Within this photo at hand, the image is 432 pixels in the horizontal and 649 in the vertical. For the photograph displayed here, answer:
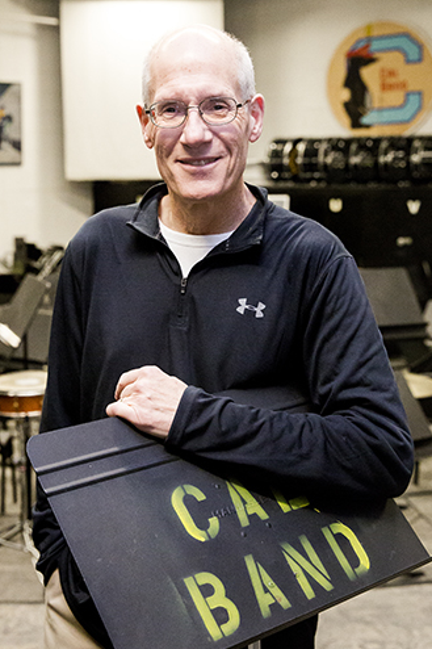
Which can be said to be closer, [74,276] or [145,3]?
[74,276]

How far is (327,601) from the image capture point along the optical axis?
1147 mm

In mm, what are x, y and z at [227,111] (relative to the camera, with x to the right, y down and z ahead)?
(19, -350, 1345)

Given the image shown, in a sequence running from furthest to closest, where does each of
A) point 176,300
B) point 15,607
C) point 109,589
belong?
point 15,607 → point 176,300 → point 109,589

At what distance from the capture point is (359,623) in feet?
11.6

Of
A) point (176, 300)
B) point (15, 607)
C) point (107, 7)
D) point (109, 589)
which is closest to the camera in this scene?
point (109, 589)

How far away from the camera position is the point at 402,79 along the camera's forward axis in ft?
28.5

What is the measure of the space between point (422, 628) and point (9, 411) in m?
2.13

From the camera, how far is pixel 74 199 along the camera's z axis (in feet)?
31.5

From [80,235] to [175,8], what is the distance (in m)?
8.15

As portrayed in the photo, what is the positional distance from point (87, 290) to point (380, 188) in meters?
6.07

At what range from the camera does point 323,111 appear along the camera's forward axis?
922 cm

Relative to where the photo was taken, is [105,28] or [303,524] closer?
[303,524]

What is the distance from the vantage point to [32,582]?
390 cm

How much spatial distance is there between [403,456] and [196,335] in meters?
0.39

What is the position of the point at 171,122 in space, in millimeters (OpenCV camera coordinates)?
(-73, -331, 1347)

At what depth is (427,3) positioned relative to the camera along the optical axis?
8.50 m

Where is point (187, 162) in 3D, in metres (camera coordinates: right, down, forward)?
(-0.05, -0.27, 1.35)

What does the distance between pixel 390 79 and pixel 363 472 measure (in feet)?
27.0

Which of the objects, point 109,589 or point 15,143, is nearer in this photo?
point 109,589

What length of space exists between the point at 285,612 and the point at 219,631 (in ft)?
0.34

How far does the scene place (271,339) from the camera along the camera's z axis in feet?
4.48

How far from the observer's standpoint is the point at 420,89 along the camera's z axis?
8.63 meters
